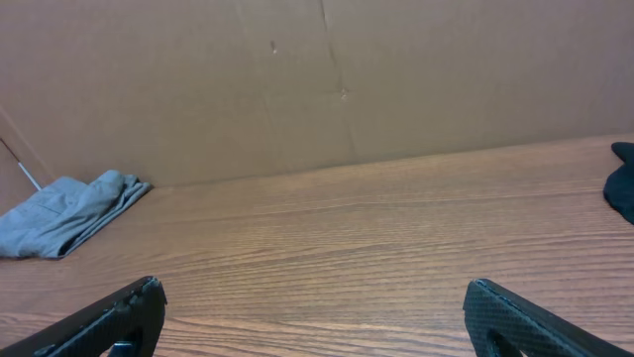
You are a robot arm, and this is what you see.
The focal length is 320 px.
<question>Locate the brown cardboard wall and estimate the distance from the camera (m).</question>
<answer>(x=346, y=80), 0.582m</answer>
